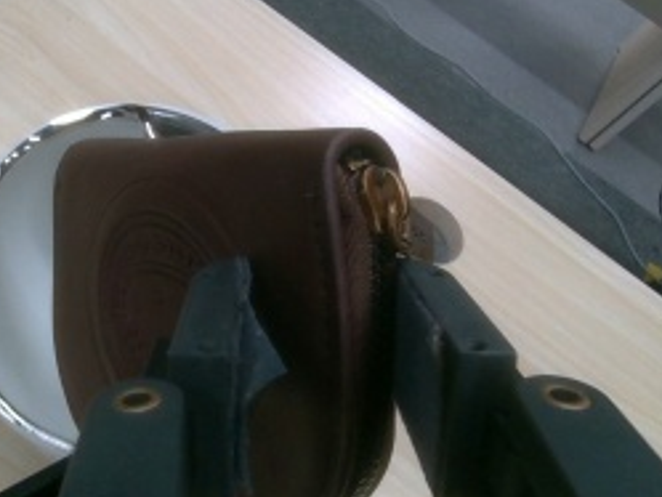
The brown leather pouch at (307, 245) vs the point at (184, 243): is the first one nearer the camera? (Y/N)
Y
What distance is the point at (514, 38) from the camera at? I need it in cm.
183.0 cm, roughly.
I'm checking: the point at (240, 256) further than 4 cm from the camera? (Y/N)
Y
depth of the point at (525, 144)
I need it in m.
About 1.587 m.
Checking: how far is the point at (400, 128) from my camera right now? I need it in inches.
It's about 16.3 in away.
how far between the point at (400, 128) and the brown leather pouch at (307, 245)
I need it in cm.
Roughly 33.8 cm in a straight line.
